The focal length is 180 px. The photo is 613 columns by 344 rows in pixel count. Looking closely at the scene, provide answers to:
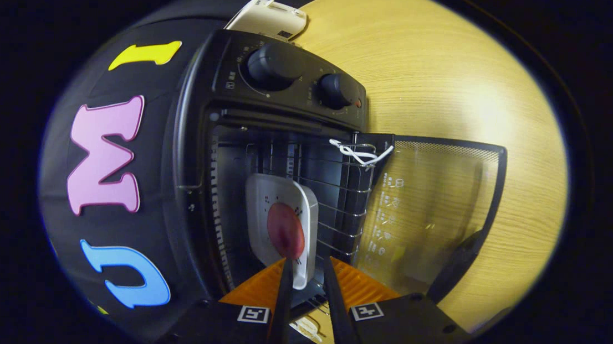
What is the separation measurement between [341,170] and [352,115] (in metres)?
0.064

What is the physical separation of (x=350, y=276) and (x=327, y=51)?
33.0cm

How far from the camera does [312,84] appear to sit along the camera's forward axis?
124mm

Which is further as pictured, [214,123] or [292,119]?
[292,119]

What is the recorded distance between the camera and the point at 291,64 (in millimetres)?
98

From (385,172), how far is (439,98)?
0.389 ft

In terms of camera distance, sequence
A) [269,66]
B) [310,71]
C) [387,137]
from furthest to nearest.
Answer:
[387,137] → [310,71] → [269,66]

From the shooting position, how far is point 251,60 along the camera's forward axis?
8.9cm

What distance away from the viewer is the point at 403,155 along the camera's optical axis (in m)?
0.162

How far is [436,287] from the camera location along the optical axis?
117 mm

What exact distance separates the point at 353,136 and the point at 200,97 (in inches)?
5.57

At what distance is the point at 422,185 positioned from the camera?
5.88 inches

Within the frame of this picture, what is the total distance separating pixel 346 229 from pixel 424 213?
0.085 metres

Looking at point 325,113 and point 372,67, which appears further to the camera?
point 372,67

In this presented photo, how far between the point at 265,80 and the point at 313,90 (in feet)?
0.144

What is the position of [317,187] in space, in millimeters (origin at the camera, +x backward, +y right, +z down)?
(-206, 13, 20)

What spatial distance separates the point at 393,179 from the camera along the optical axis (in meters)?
0.168

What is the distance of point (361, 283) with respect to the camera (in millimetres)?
92

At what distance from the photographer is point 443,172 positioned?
0.136 m

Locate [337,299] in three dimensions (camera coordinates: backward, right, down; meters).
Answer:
(-0.074, 0.017, 0.082)

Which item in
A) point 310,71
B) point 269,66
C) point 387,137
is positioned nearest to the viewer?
point 269,66

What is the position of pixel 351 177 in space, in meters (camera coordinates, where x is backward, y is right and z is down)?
(-0.171, 0.043, 0.006)

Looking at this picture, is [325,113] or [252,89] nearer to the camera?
[252,89]
